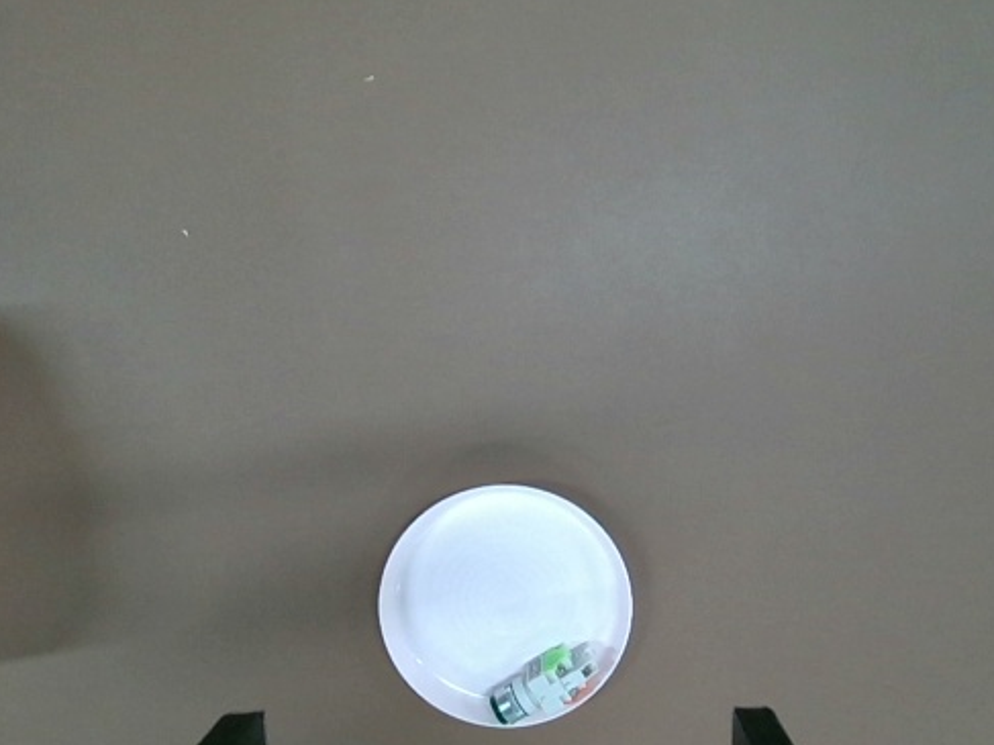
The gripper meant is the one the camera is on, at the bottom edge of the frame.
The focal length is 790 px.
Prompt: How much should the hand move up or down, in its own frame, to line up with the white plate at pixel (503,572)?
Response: down by 8.8cm

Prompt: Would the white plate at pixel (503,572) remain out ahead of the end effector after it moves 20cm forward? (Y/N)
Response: Y

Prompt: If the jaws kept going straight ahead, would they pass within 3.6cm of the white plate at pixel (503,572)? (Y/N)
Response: N

